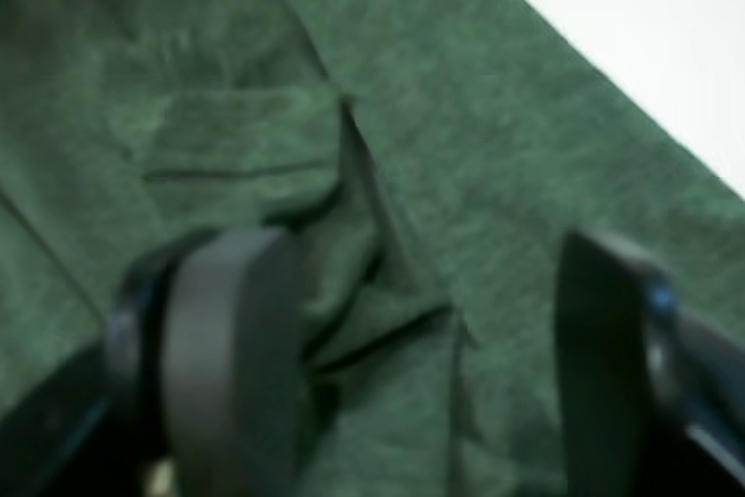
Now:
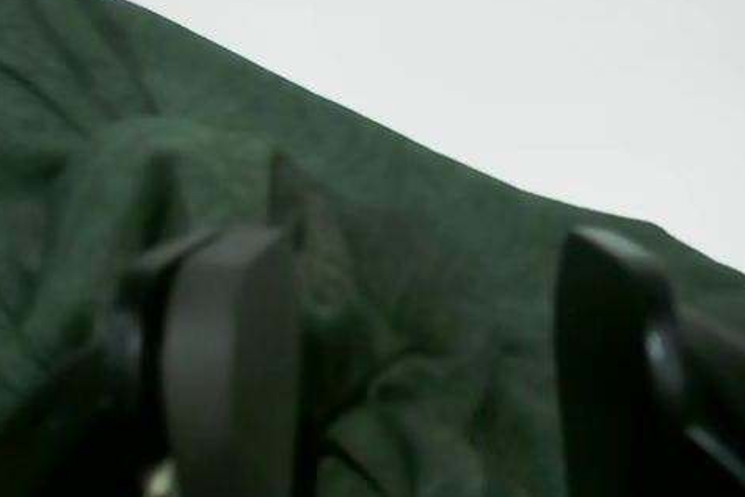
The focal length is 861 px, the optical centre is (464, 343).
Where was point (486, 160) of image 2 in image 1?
out of view
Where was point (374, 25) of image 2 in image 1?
out of view
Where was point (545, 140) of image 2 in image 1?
out of view
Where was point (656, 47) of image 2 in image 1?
out of view
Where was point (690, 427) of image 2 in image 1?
on the gripper
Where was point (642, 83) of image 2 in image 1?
out of view
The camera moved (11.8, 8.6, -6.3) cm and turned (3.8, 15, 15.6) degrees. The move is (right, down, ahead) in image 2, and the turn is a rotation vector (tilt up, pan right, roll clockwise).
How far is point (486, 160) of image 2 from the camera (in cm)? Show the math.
Same point in image 1: out of view, so can't triangulate
Estimated depth ~ 24.6 cm
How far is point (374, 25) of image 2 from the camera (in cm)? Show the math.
Same point in image 1: out of view, so can't triangulate
Estimated depth ~ 25.9 cm
